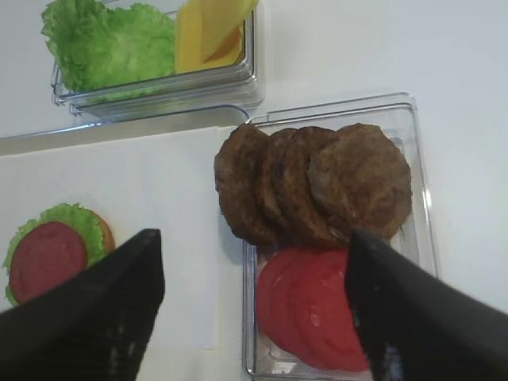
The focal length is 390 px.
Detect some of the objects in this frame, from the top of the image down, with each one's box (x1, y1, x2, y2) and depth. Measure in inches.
- clear plastic tray: [51, 0, 264, 121], 13.7 in
- green lettuce leaf: [42, 0, 175, 91], 16.0 in
- yellow cheese slice: [175, 0, 244, 74], 15.2 in
- yellow cheese slice: [198, 0, 259, 61], 13.8 in
- clear plastic tray: [243, 94, 438, 381], 11.4 in
- clear plastic tray: [0, 106, 248, 381], 15.6 in
- brown meat patty: [214, 124, 278, 245], 10.9 in
- brown meat patty: [308, 125, 412, 239], 11.1 in
- brown meat patty: [272, 127, 344, 248], 10.7 in
- white cutting board: [0, 128, 220, 349], 15.1 in
- brown meat patty: [255, 129, 296, 229], 10.9 in
- green lettuce leaf: [2, 203, 106, 306], 14.5 in
- red tomato slice: [256, 248, 301, 344], 11.7 in
- red tomato slice: [294, 250, 368, 371], 10.8 in
- red tomato slice: [271, 252, 330, 369], 10.8 in

